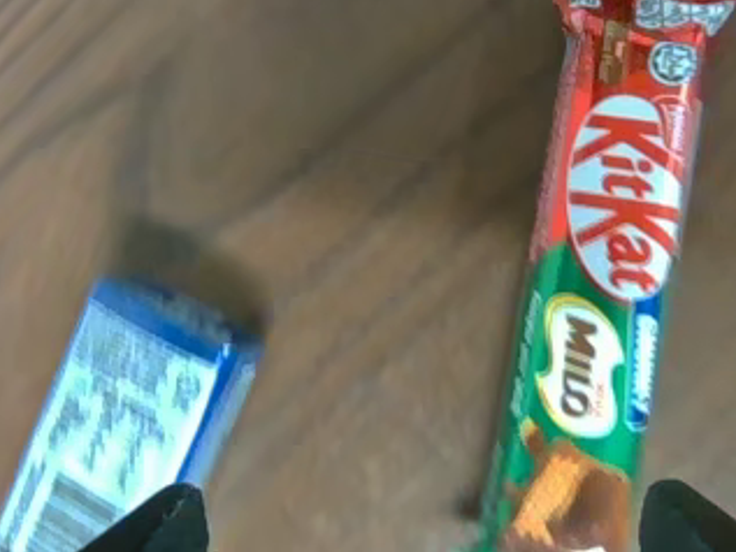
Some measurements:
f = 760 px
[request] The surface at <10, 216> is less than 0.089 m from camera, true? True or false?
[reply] False
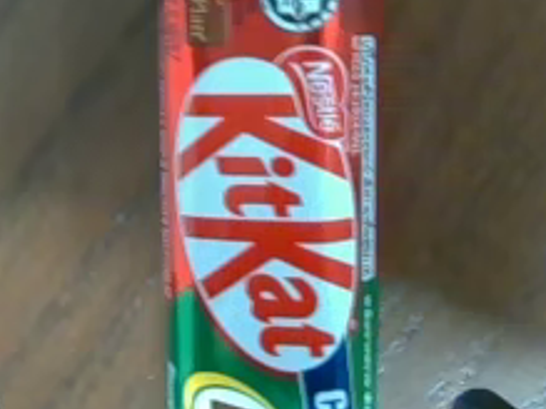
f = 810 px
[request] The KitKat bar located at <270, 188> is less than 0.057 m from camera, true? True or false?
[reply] False
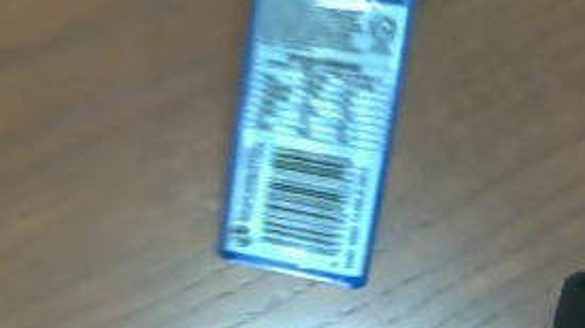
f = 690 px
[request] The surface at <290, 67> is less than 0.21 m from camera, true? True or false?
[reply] True
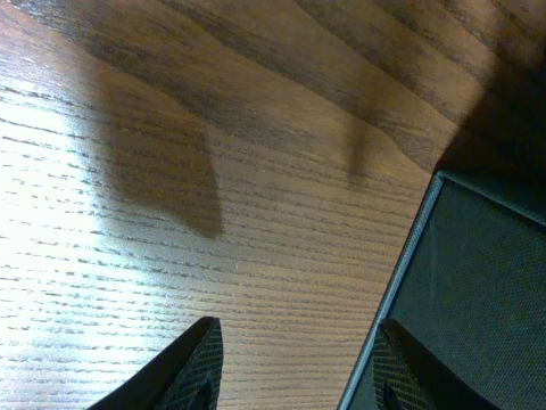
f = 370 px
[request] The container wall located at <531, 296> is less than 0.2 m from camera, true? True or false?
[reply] True
